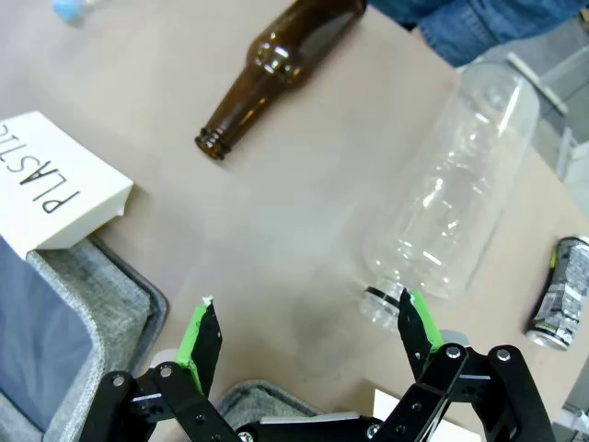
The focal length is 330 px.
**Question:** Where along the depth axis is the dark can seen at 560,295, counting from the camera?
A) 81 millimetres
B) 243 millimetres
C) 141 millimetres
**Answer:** B

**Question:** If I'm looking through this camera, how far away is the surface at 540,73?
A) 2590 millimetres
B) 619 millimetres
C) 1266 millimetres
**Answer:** C

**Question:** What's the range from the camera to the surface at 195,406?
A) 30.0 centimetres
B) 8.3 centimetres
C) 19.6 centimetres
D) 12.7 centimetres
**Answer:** B

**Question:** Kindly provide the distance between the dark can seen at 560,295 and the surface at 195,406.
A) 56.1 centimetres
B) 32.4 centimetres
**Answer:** B

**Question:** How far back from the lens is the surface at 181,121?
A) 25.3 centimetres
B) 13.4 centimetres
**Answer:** A

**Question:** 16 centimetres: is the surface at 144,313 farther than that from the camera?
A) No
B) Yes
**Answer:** B

